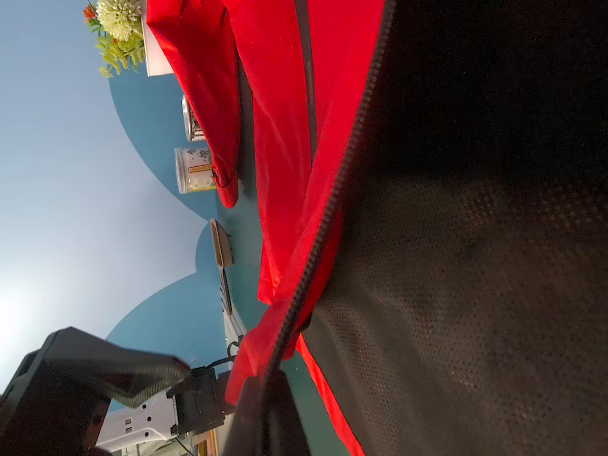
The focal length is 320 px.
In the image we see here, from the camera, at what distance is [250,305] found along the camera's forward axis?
21.35 inches

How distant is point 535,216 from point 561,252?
0.01 meters

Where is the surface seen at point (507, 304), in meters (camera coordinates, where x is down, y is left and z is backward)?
(0.027, -0.075, -0.134)

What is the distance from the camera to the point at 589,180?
10.5 cm

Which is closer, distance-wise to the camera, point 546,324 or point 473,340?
point 546,324

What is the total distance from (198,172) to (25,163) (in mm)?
393

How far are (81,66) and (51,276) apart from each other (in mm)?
444

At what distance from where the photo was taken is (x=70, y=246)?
654 mm

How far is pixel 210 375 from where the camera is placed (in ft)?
1.67

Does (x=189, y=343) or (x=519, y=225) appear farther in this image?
(x=189, y=343)

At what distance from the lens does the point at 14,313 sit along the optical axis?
24.86 inches

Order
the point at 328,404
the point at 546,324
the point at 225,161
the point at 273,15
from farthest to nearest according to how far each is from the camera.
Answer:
1. the point at 225,161
2. the point at 328,404
3. the point at 273,15
4. the point at 546,324

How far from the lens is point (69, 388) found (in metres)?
0.16

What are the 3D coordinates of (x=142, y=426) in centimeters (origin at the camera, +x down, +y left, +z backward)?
(27.3, 24.0, -44.7)

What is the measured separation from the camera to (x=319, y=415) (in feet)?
1.10

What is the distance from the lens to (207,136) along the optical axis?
40.8 cm

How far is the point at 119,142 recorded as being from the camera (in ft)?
2.14

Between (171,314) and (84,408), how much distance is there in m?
0.68

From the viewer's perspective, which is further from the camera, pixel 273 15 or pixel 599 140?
pixel 273 15

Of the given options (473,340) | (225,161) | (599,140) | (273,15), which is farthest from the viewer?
(225,161)

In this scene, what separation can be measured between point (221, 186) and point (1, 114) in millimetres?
524

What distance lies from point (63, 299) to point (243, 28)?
0.74 metres

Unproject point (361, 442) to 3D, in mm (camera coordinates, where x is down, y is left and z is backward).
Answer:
(154, -41, -260)
